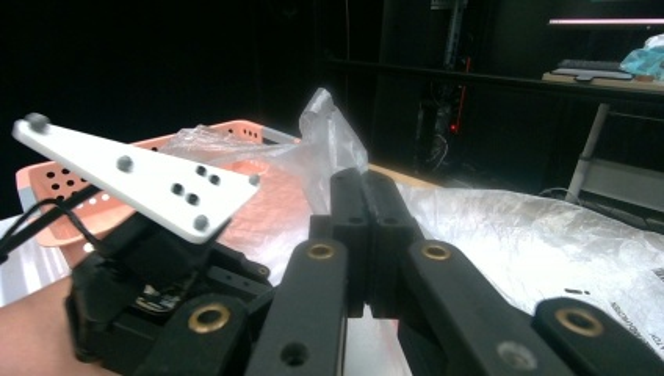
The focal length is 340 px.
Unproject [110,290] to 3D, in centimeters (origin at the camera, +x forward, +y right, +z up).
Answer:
(14.0, -9.1, -4.3)

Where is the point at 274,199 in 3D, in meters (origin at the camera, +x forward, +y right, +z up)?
(0.399, -0.066, -0.014)

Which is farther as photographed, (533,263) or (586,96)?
(586,96)

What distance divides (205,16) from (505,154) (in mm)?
1499

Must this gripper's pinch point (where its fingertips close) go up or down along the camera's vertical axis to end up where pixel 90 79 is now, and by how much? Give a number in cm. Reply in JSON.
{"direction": "up", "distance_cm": 32.0}

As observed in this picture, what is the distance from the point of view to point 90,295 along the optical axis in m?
0.136

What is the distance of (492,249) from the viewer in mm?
355

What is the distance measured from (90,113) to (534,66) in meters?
1.893

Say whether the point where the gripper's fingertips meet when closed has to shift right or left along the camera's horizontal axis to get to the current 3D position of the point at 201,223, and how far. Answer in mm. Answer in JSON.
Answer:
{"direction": "left", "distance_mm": 60}

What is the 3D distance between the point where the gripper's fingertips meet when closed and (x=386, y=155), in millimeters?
1641

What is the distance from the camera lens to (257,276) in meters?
0.204

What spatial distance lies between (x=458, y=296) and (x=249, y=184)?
0.428 ft

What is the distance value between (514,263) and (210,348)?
35.3 centimetres

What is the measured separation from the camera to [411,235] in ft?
0.256

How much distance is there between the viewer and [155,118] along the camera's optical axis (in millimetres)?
1147

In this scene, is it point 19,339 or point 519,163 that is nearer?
point 19,339

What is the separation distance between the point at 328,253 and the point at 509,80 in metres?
1.064

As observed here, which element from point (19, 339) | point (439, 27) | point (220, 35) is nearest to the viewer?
point (19, 339)

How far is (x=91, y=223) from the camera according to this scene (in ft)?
1.386

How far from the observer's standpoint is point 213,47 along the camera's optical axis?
4.058 ft

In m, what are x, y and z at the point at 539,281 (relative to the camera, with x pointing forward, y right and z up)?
(0.314, 0.193, -0.087)

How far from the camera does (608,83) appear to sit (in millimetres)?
913

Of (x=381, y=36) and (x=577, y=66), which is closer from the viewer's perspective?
(x=577, y=66)

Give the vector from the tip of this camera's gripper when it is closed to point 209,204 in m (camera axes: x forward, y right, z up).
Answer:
(0.030, -0.060, 0.000)

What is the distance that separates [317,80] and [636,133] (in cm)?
126.4

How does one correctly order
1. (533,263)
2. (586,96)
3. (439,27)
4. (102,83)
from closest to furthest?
(533,263) → (586,96) → (102,83) → (439,27)

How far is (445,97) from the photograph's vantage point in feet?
6.422
